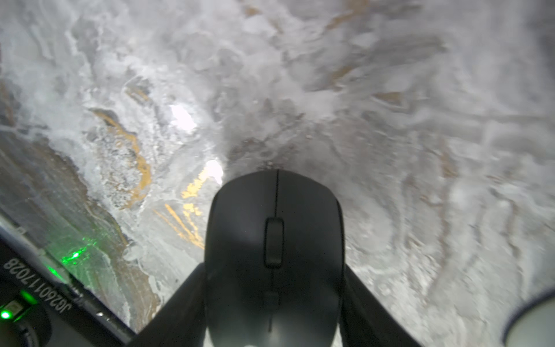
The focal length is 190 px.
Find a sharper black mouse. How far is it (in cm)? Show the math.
Location: (288, 211)
Edge pixels: (205, 258), (344, 258)
Size in pixels = 344 − 205 = 139 px
True size ≈ 5.5 cm
Depth = focal length × true size / size in pixels = 190 × 5.5 / 139 = 7.5 cm
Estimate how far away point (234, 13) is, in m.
0.084
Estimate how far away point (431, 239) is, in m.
0.123
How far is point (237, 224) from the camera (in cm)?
7.6
